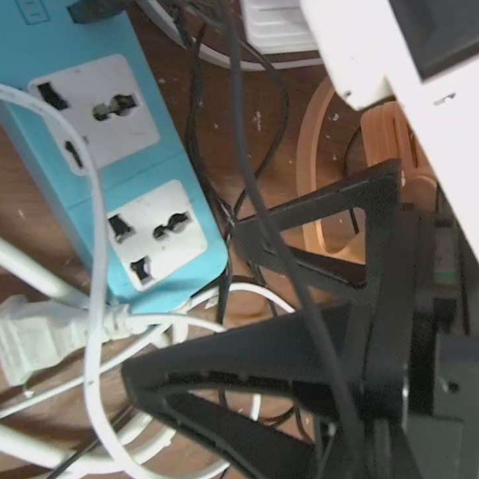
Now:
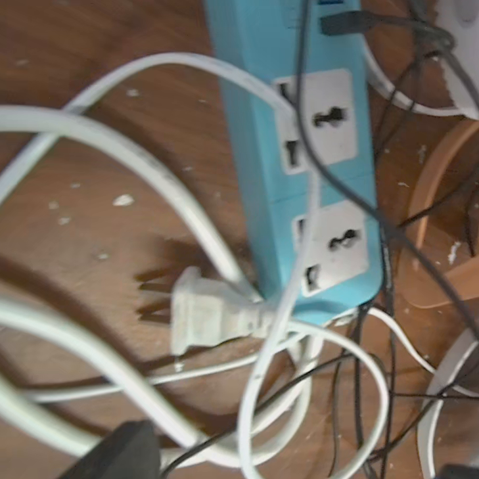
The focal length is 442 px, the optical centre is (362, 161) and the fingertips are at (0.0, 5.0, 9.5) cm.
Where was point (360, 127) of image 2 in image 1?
[155, 110]
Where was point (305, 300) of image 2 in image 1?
[142, 294]
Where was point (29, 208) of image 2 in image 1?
out of view
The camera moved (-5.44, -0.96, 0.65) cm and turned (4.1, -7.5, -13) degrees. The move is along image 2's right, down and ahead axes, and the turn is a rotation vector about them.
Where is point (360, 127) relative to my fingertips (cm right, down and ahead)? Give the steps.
In image 1: (155, 110)
Lens distortion: small
With the camera's turn undone = (155, 110) rotated by (-4.1, 7.5, 13) degrees = (235, 107)
Shift in x = 235 - 360 = -125 px
Pixels from centre = 235 - 362 = -127 px
Depth = (focal length * move right - pixels from centre * move ahead) / shift = (442 * (-5.44) - (-127) * 0.65) / (-125) = (-2404.48 - (-82.55)) / (-125) = -2321.93 / (-125) = 18.6 cm
Right of the camera = (x - centre x) * depth / focal length = (360 - 362) * 18.6 / 442 = -0.1 cm
Down from the camera = (y - centre y) * depth / focal length = (127 - 161) * 18.6 / 442 = -1.4 cm
From the fingertips = (right, down, depth) - fingertips = (-0.1, -1.4, 18.6) - (0.0, 5.0, 9.5) = (-0.1, -6.4, 9.1) cm
Between the fingers? no
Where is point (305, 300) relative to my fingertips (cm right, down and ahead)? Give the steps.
In image 1: (142, 294)
Lens distortion: small
With the camera's turn undone = (142, 294) rotated by (-4.1, 7.5, 13) degrees = (180, 275)
Shift in x = 180 - 305 = -125 px
Pixels from centre = 180 - 362 = -182 px
Depth = (focal length * move right - pixels from centre * move ahead) / shift = (442 * (-5.44) - (-182) * 0.65) / (-125) = (-2404.48 - (-118.3)) / (-125) = -2286.18 / (-125) = 18.3 cm
Right of the camera ≈ -2.4 cm
Down from the camera ≈ 5.3 cm
From the fingertips = (right, down, depth) - fingertips = (-2.4, 5.3, 18.3) - (0.0, 5.0, 9.5) = (-2.4, 0.3, 8.8) cm
Between the fingers? no
